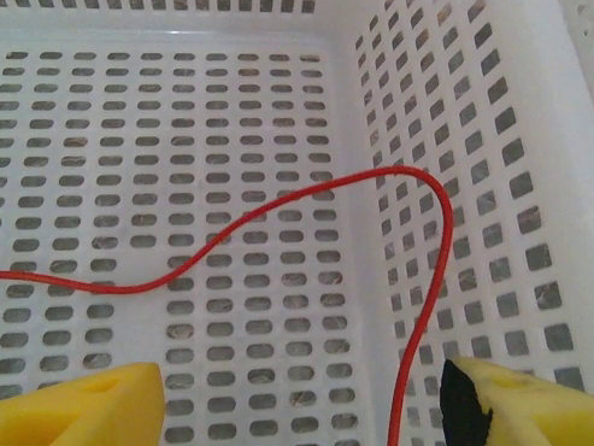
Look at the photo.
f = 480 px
Query: Distance, the spot at pixel (x=575, y=328) to the spot at pixel (x=134, y=165) in cm?
Result: 17.6
Query: Work out how far the spot at pixel (x=160, y=388) is from the camera's viewpoint. [cm]
Result: 9.5
Query: Report the depth value at the spot at pixel (x=575, y=328). [cm]
Result: 11.5
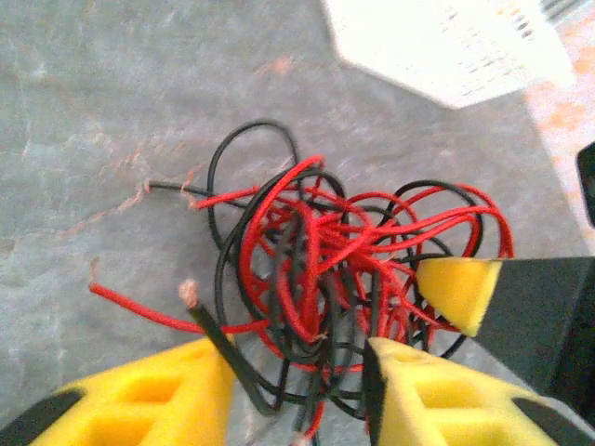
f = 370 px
Query: Distance, the spot at pixel (x=572, y=124) to the spot at pixel (x=437, y=144) in cm?
Result: 45.4
Query: Work out how far the spot at pixel (x=383, y=405) is from the camera's viewpoint. [cm]
Result: 7.6
Query: Report the depth value at the spot at pixel (x=20, y=255). [cm]
Result: 13.4
